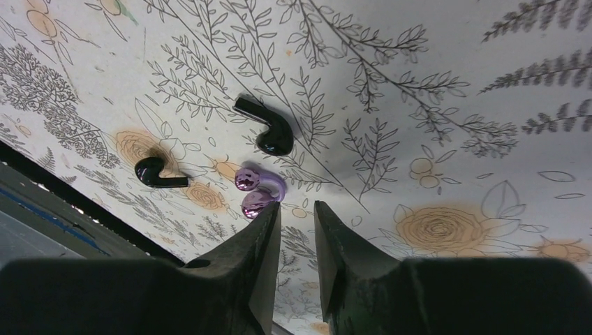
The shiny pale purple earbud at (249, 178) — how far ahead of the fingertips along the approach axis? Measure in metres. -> 0.02 m
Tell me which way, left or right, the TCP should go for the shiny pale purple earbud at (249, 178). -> left
